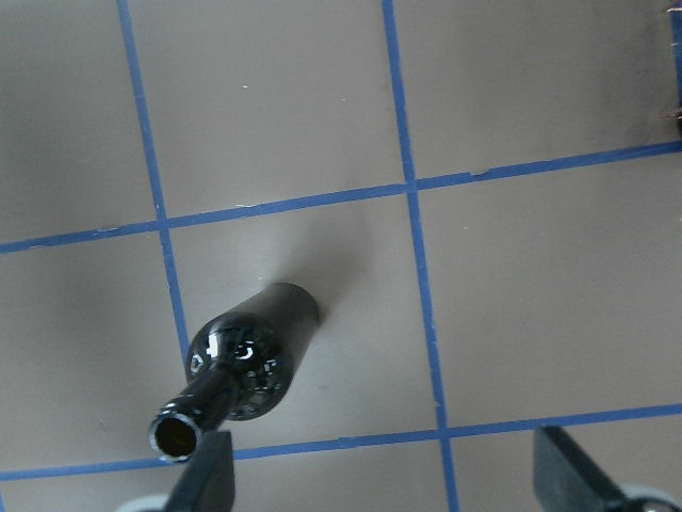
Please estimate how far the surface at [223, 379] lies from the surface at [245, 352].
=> 33mm.
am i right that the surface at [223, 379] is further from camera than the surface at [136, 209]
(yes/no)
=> No.
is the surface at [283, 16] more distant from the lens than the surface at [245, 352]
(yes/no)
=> Yes.
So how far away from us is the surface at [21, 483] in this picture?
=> 521mm.
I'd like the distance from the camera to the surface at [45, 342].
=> 501mm.
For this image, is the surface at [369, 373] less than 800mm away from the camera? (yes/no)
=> Yes.
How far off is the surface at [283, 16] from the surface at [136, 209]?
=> 229mm.
